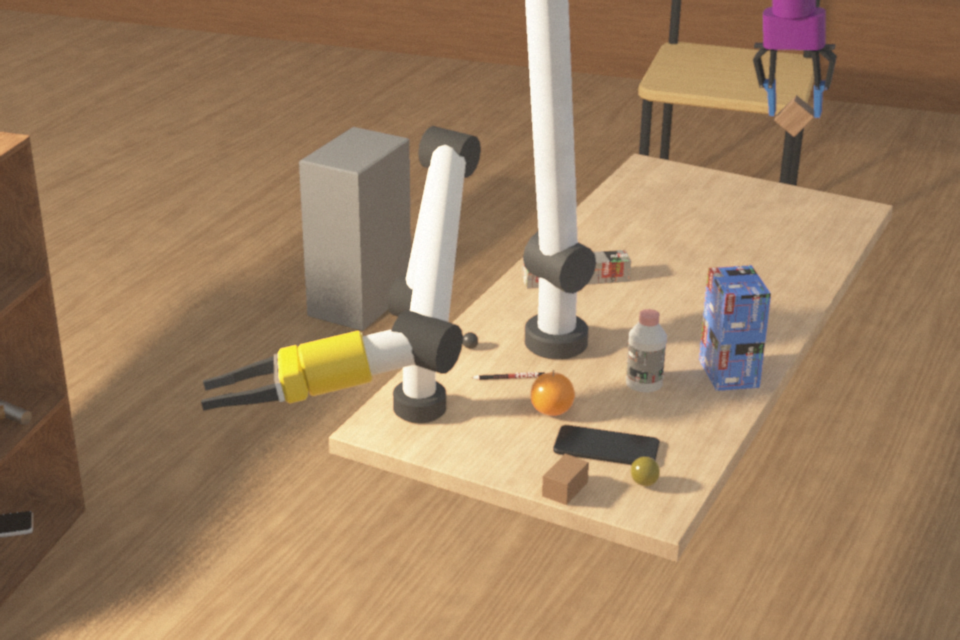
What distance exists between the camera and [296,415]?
334.7 cm

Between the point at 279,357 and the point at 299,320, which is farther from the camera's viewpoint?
the point at 299,320

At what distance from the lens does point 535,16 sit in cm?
201.3

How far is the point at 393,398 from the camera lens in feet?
7.00

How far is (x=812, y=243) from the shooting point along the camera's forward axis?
8.689 feet

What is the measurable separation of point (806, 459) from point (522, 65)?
2544mm

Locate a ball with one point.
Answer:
(645,471)

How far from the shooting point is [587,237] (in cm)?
266.0

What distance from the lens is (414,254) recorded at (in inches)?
80.45

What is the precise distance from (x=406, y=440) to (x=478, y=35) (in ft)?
11.46

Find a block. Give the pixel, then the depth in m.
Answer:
[795,116], 2.486 m

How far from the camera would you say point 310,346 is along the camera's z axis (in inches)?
66.39

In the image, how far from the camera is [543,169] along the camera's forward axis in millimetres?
2142

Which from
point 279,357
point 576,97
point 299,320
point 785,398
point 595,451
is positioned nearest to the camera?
point 279,357

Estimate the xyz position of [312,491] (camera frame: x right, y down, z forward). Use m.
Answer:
(-0.351, 0.360, 3.096)

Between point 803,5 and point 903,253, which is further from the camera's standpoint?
point 903,253

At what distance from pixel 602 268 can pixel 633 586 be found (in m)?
0.70

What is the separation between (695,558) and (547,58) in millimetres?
1253

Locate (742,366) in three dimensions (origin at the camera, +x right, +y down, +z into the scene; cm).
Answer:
(39.1, 6.9, 219.7)
